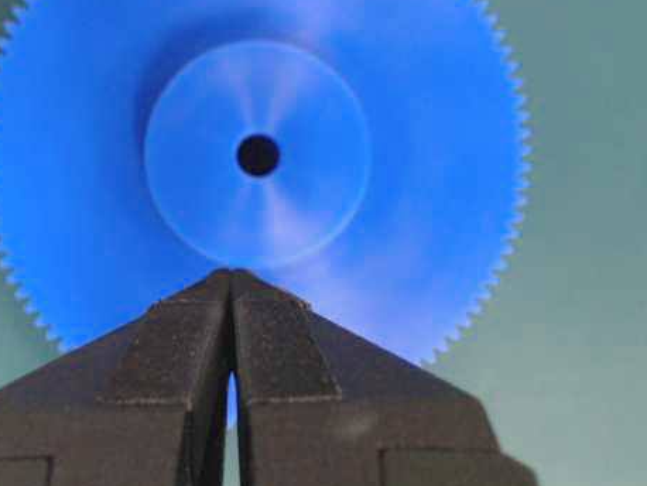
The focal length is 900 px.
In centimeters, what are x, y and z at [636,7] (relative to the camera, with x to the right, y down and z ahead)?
(9.5, -7.2, 28.1)

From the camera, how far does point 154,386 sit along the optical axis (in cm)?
10.3

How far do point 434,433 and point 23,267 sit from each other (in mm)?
187

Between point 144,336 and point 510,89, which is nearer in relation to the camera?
point 144,336

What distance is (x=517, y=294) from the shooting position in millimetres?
279

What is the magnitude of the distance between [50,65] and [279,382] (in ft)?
0.58

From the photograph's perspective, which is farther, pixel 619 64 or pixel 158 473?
pixel 619 64

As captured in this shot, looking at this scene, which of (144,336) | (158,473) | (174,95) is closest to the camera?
(158,473)

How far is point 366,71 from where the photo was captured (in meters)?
0.26

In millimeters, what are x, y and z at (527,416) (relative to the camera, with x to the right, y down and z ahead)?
(63, 53, 281)

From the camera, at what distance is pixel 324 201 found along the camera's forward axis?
25.3cm

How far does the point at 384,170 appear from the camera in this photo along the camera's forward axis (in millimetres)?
260

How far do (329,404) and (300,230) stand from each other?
0.16 metres

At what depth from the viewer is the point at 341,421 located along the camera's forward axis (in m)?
0.09

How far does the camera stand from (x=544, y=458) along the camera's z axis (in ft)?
0.93

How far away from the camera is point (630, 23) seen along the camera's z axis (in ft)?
0.92

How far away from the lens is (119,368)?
108 millimetres

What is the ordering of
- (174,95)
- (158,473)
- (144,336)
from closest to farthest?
(158,473) < (144,336) < (174,95)

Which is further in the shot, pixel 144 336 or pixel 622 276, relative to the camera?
pixel 622 276

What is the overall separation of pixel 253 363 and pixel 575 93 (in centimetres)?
19.6

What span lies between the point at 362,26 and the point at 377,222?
0.06 meters

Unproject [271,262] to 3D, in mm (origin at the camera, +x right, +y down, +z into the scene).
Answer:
(-14, 5, 251)

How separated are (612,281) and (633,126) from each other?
4.8cm
